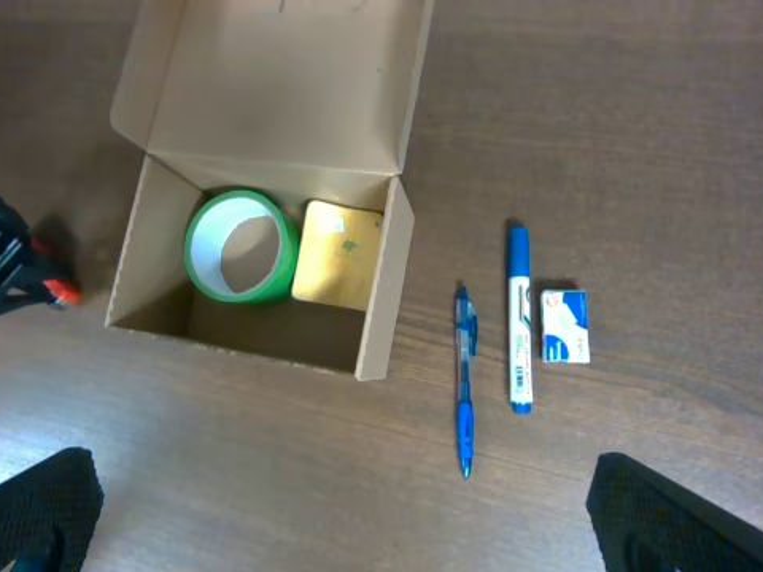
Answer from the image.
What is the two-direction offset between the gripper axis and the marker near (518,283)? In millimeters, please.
right 128 millimeters, down 89 millimeters
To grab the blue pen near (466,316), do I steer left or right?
right
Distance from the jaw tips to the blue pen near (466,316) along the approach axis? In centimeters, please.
28.3 centimeters
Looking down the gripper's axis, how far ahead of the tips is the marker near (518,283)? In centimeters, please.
28.2 centimeters
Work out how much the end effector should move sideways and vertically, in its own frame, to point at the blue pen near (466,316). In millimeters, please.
right 91 millimeters, down 118 millimeters
